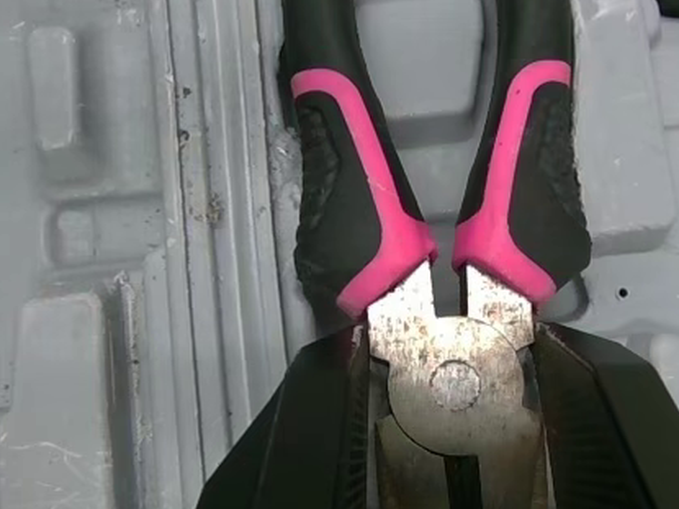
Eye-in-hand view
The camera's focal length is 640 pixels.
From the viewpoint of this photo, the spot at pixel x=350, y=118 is 4.3 inches away.
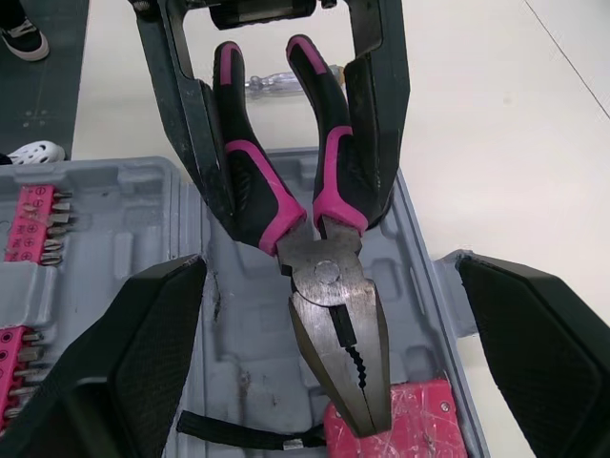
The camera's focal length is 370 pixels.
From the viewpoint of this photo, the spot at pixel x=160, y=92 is 4.0 inches away.
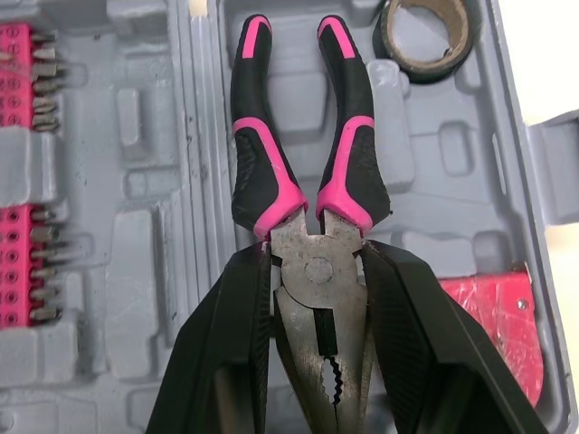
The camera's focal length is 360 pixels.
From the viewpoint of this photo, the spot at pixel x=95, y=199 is 5.8 inches away.
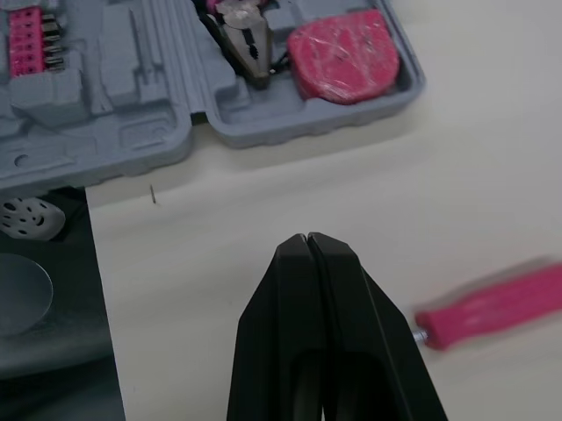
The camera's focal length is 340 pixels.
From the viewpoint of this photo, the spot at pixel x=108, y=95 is 7.1 inches away.
